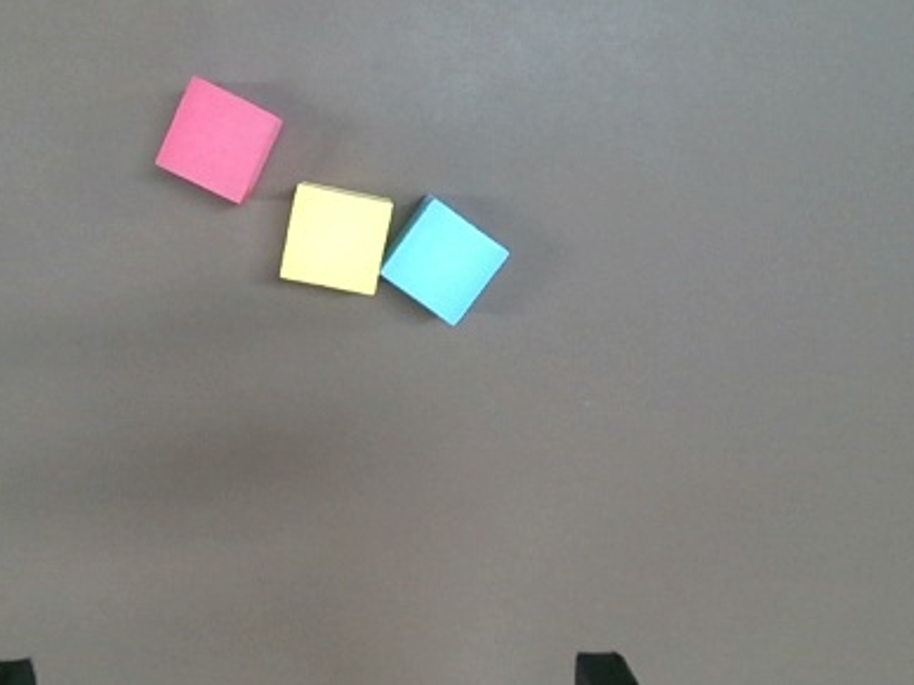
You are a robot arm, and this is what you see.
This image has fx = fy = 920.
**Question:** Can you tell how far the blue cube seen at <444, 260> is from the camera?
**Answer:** 58.3 centimeters

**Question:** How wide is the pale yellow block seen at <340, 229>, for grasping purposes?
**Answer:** 6.1 centimeters

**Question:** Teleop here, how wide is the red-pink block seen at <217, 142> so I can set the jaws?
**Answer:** 6.1 centimeters

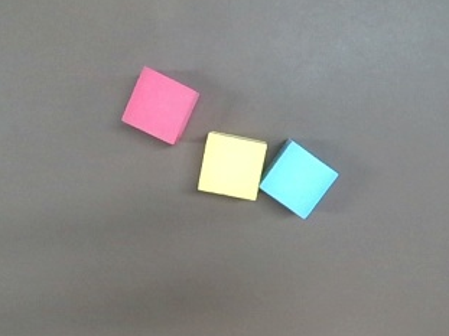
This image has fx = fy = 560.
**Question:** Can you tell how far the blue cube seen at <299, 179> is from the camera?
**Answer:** 58.3 centimeters

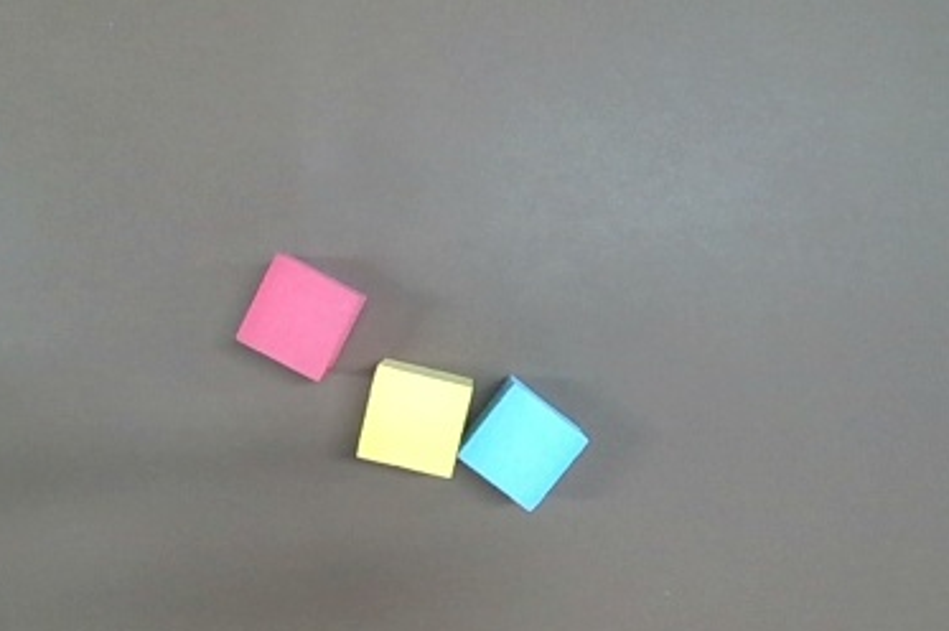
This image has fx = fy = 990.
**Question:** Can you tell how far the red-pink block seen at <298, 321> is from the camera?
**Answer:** 61.2 centimeters

